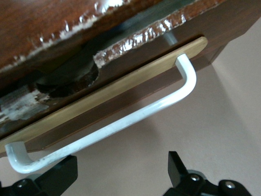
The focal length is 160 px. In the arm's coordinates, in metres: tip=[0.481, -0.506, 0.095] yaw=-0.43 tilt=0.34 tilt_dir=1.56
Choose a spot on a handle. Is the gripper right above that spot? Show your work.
Handle: at (122, 123)
Spot straight below the gripper: (135, 150)
Gap right in the picture ≈ 0.011 m (as if seen from straight overhead; perspective puts the point's pixel left of the landing spot)
Gap up in the picture ≈ 0.034 m
Picture right, in the arm's axes = (cos(yaw), sin(yaw)) = (cos(-0.43), sin(-0.43)) = (0.909, -0.417)
Picture up, in the arm's axes = (-sin(yaw), cos(yaw)) = (0.417, 0.909)
Move = gap right × picture right + gap up × picture up = 0.011 × (0.909, -0.417) + 0.034 × (0.417, 0.909) = (0.024, 0.026) m
Goal = tip + move = (0.481, -0.506) + (0.024, 0.026) = (0.505, -0.480) m
Length of the move = √(0.024² + 0.026²) = 0.035 m
Lined up (within 0.02 m)? 0.035 ≥ 0.02, so no
